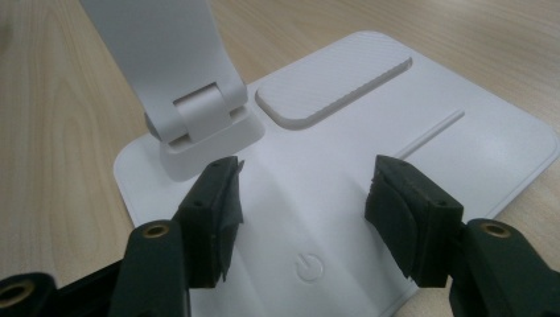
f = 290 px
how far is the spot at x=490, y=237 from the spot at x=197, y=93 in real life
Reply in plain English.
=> 0.100 metres or so.
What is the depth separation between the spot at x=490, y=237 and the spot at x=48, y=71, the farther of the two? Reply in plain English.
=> Roughly 0.154 metres farther from the camera.
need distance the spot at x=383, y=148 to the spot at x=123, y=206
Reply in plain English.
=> roughly 0.123 metres
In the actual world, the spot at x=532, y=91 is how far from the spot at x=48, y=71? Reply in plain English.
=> Looks like 0.324 metres.
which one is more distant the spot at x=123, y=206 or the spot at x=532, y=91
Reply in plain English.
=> The spot at x=532, y=91 is further away.
